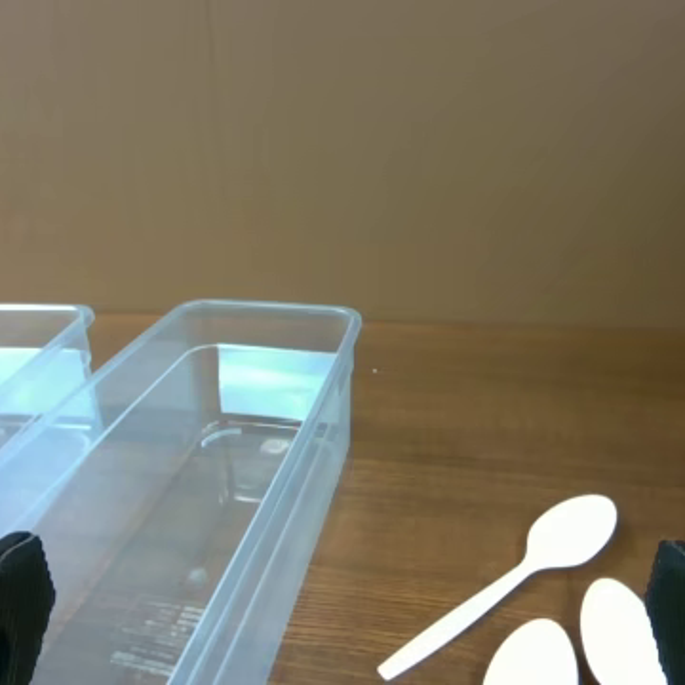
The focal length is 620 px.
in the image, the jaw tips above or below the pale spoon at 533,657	above
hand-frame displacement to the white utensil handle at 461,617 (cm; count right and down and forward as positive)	[5.6, 18.2, 15.1]
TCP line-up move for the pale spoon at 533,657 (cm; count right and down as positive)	[8.5, 17.9]
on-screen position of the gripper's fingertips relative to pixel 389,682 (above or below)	above
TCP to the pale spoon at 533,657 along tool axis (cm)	12.5
